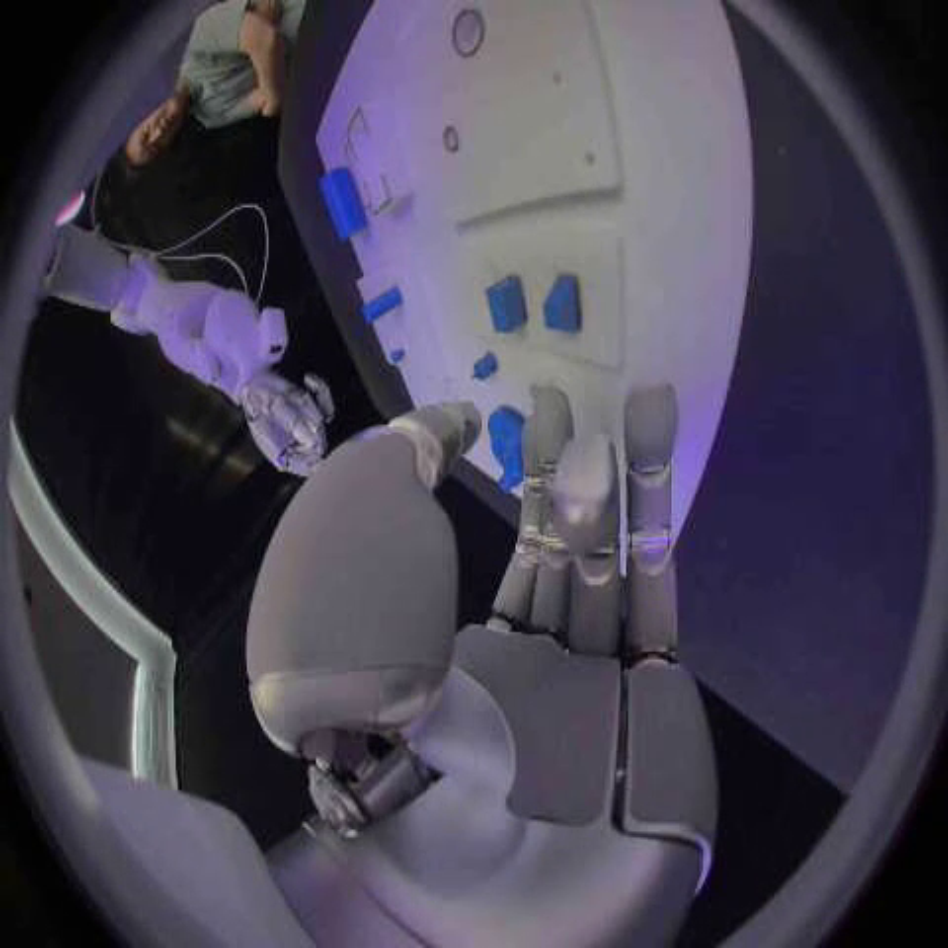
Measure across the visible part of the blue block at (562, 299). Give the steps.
Physical size ≈ 2.3 cm
Edge pixels: (562, 275), (562, 330)
Size in the image = 330 - 275 = 55 px
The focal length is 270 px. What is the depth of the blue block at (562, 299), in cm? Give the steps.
Depth = focal length * physical size / size in the image = 270 * 2.3 / 55 = 11.3 cm
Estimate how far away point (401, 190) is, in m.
0.157
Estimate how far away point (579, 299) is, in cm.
11.5
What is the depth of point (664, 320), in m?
0.094
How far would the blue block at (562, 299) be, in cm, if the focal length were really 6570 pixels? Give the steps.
Depth = focal length * physical size / size in the image = 6570 * 2.3 / 55 = 274.7 cm
